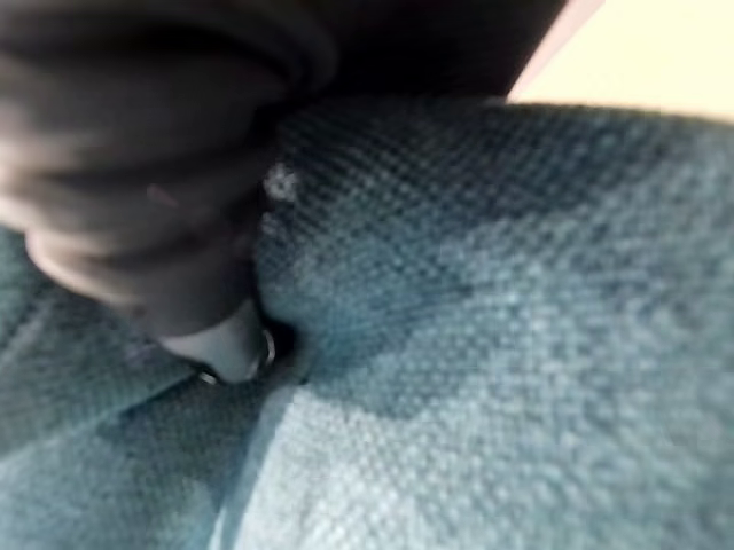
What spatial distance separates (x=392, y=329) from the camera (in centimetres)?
7.5

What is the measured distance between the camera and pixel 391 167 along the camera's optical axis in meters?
0.071

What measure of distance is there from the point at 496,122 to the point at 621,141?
0.73 inches

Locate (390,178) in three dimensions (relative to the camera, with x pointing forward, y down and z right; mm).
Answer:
(71, -22, 8)

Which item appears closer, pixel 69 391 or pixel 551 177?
pixel 551 177

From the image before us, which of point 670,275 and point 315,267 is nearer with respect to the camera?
point 670,275

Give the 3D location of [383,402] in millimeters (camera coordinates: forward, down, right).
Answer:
(76, 23, 7)

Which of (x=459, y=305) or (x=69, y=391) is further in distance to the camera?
(x=69, y=391)

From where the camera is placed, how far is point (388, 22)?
0.207 ft

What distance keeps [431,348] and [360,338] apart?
0.019 m

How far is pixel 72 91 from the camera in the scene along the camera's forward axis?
0.042 m

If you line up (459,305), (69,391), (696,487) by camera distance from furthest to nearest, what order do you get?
(69,391) > (459,305) > (696,487)

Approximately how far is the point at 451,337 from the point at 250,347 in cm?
4.9

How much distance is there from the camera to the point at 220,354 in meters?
0.087

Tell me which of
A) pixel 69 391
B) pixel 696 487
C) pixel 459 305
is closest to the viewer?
pixel 696 487

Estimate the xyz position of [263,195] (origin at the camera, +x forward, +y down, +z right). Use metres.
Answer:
(0.069, -0.019, -0.016)

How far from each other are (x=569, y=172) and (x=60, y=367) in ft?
0.400

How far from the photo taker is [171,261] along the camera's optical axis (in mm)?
65

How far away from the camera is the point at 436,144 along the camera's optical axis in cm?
6.7

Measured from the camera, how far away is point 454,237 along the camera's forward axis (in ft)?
0.215

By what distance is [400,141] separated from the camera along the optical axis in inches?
2.75

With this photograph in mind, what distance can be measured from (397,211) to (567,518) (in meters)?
0.055

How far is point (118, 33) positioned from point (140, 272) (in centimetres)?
3.7
